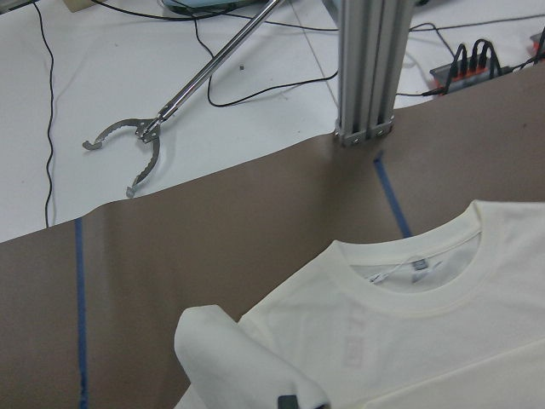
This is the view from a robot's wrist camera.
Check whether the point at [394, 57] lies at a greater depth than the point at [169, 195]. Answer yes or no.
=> No
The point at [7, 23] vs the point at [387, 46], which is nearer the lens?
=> The point at [387, 46]
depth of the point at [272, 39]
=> 766 mm
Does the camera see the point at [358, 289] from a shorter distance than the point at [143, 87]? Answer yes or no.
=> Yes
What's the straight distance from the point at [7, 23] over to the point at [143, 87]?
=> 456 mm
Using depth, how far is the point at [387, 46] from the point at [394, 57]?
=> 20 mm
